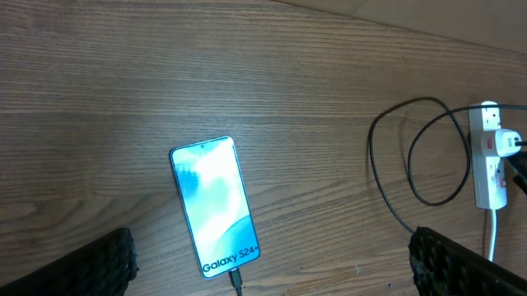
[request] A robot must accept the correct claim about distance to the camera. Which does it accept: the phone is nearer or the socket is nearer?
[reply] The phone is nearer
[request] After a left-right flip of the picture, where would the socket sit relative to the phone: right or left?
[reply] Left
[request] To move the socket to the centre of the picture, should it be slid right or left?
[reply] Left
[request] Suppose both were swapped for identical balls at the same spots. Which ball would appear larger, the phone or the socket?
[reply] The phone
